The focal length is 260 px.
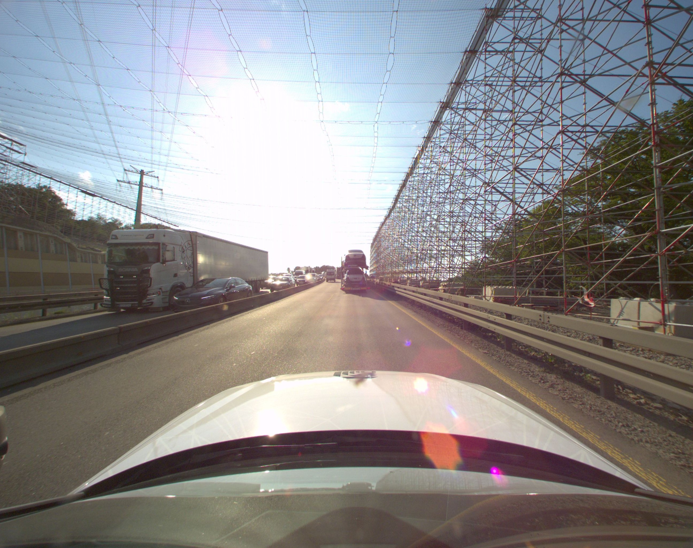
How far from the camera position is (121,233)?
1151 cm

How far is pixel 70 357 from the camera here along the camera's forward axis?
4.55 m

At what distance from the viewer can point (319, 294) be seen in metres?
20.3

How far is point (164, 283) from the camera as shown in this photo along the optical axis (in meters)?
11.7

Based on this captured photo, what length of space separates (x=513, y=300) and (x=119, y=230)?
1791 centimetres

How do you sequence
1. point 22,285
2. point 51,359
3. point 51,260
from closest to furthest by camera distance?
point 51,359 → point 22,285 → point 51,260

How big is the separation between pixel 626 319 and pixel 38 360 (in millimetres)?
11935

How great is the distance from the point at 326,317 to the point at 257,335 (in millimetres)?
3045

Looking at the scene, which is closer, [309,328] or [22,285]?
[309,328]

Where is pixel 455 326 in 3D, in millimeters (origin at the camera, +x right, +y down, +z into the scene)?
(3028, 1543, 7572)

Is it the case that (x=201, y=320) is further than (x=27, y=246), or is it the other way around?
(x=27, y=246)

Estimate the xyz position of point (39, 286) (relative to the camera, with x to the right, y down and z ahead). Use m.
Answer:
(-55.76, 2.50, 46.34)

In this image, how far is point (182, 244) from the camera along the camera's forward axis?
13.1 m

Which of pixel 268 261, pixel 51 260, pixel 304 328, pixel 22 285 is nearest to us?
pixel 304 328

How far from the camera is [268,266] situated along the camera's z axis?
27.5 m

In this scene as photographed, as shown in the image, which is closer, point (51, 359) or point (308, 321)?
point (51, 359)

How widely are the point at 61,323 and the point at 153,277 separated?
3.07m

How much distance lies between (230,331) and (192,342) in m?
1.14

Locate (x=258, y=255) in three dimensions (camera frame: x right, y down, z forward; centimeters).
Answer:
(-877, -158, 2441)

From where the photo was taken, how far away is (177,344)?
19.5 feet

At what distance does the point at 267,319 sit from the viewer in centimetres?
907

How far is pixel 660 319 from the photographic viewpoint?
5.72 m

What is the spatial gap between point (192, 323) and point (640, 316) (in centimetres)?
1267
